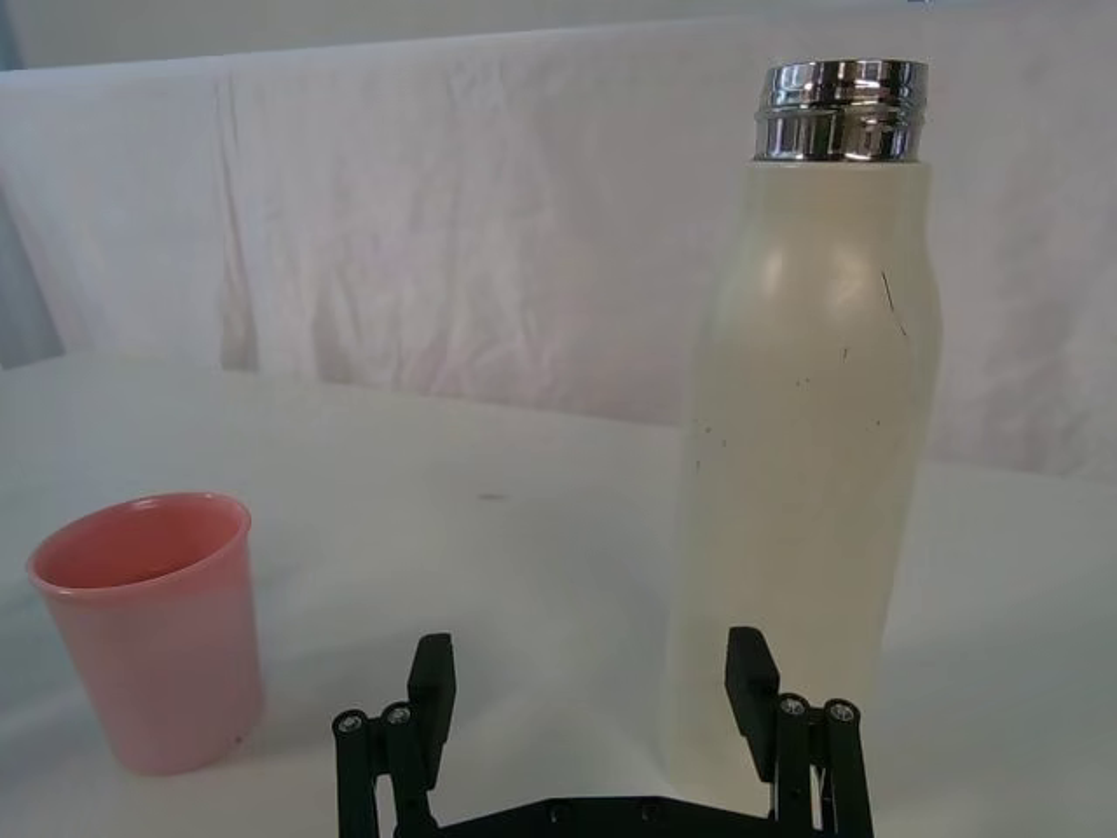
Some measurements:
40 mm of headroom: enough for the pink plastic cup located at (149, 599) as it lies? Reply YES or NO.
NO
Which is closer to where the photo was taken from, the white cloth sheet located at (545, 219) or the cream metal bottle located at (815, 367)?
the cream metal bottle
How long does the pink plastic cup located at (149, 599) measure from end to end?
~99 mm
